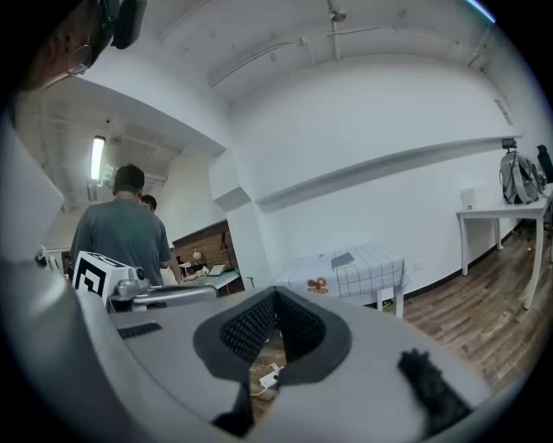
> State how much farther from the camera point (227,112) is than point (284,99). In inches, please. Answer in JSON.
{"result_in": 10.0}
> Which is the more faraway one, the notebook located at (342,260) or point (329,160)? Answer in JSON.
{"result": "point (329,160)"}
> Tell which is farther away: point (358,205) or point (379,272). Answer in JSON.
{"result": "point (358,205)"}
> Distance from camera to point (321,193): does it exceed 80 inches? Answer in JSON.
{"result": false}
